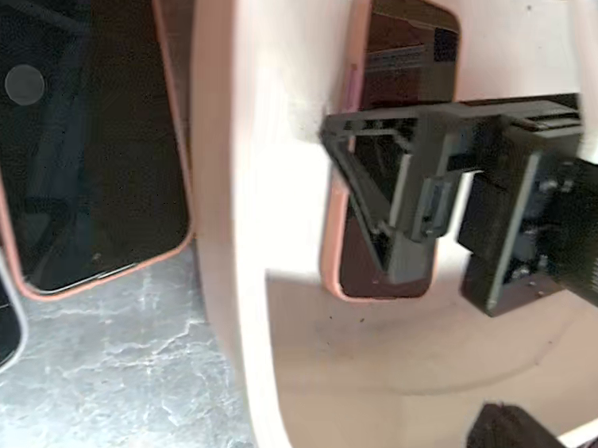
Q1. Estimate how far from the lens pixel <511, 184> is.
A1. approximately 0.202 metres

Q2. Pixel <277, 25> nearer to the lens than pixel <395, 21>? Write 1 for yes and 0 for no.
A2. 1

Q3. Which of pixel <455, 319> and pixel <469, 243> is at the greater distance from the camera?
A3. pixel <455, 319>

